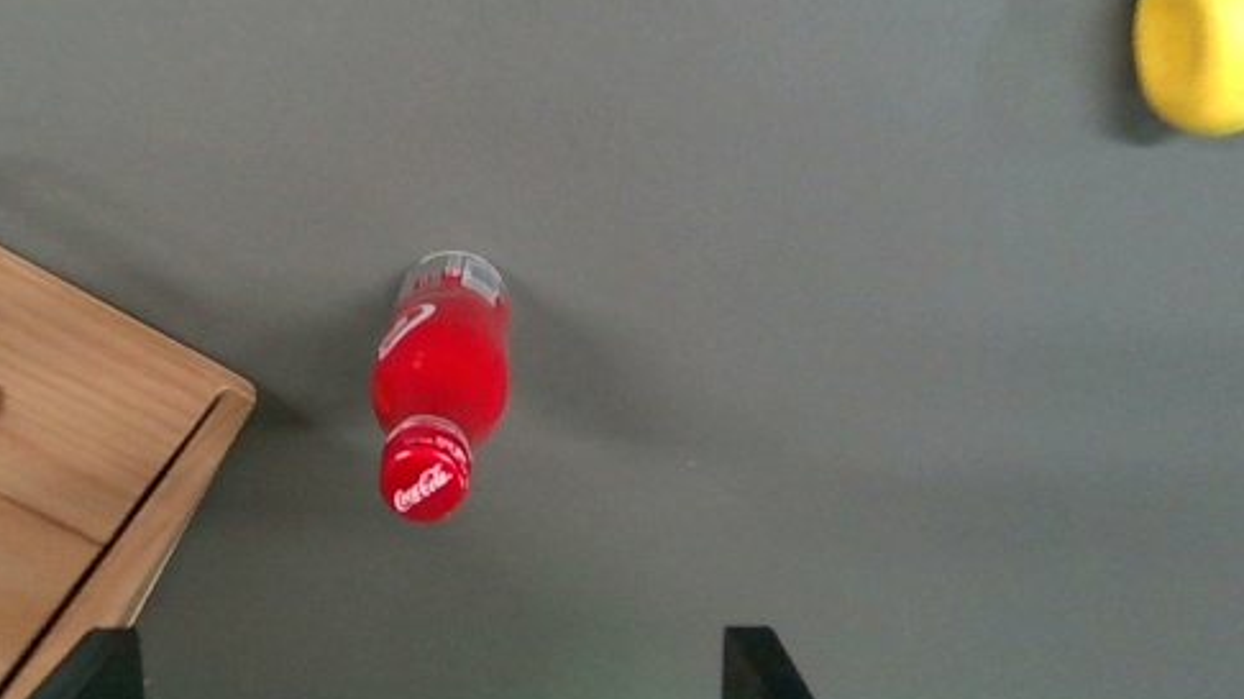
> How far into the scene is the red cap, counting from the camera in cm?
29.8 cm.
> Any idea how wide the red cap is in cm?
2.6 cm.
